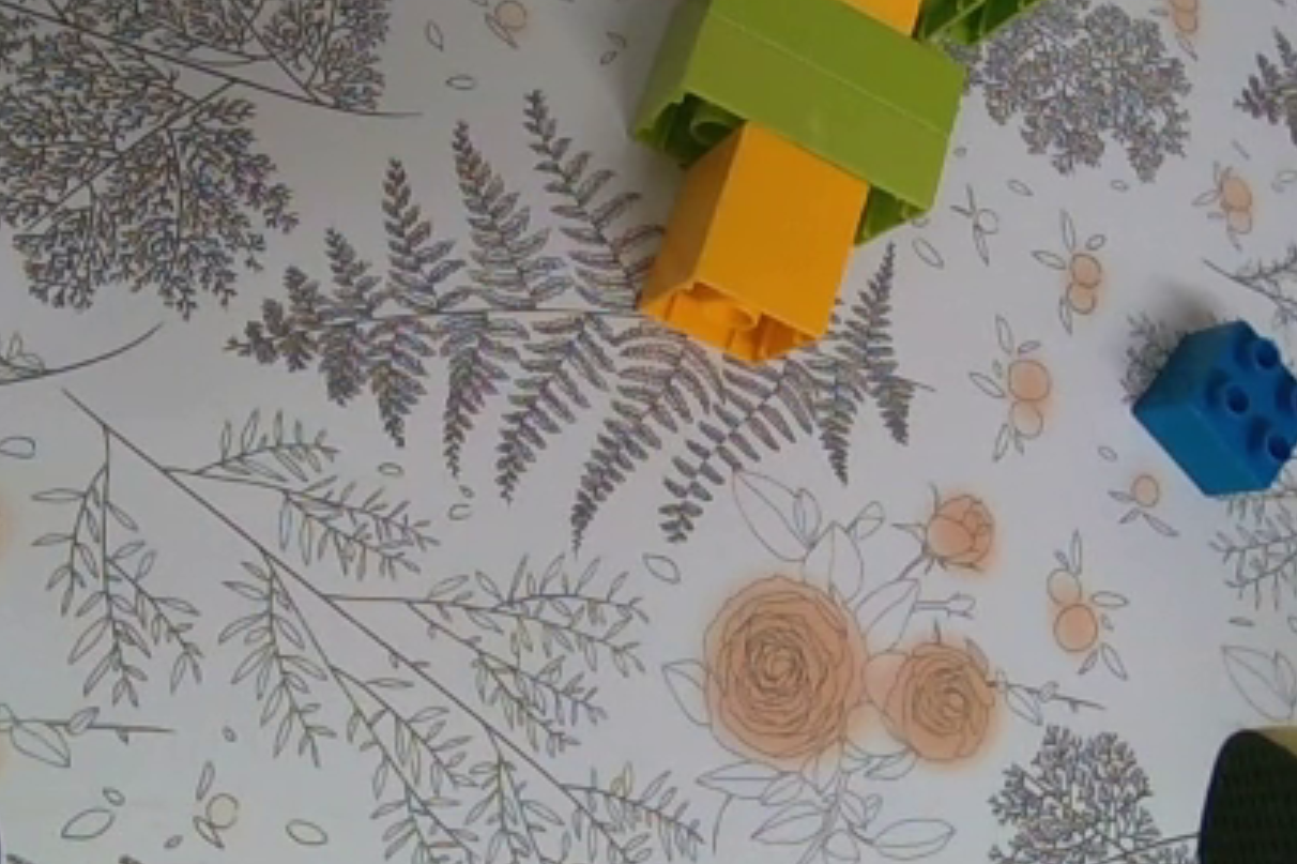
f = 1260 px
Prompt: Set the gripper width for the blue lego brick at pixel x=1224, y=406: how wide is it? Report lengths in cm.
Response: About 3.7 cm across.

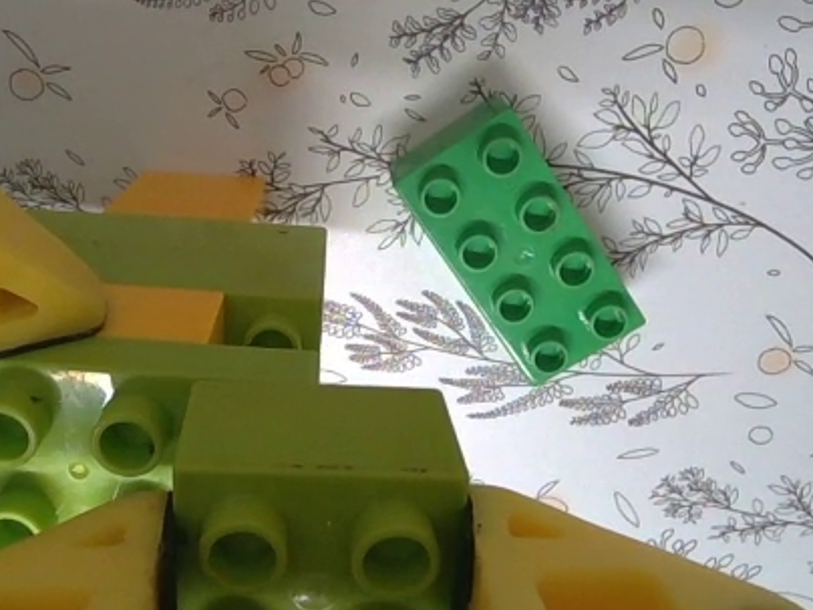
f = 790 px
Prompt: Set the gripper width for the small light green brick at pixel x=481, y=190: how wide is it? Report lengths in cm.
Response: About 3.1 cm across.

